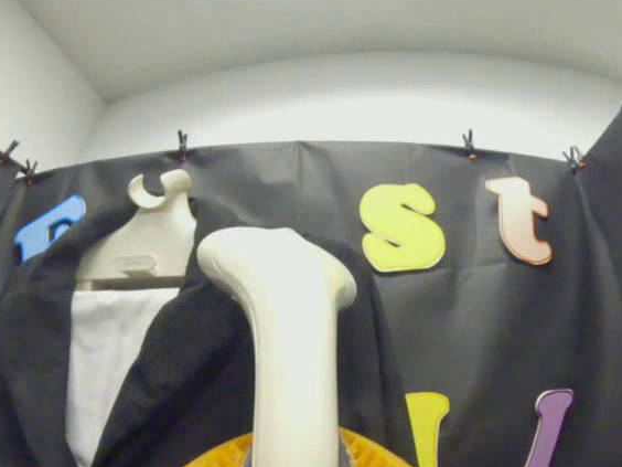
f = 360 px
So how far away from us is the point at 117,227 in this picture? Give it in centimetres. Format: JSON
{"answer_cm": 32.1}
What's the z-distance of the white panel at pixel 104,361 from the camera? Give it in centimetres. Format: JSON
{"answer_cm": 22.0}
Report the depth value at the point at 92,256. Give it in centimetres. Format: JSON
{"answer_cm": 29.3}
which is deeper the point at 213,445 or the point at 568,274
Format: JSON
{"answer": "point at 568,274"}
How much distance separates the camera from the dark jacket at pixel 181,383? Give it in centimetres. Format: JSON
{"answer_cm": 19.5}
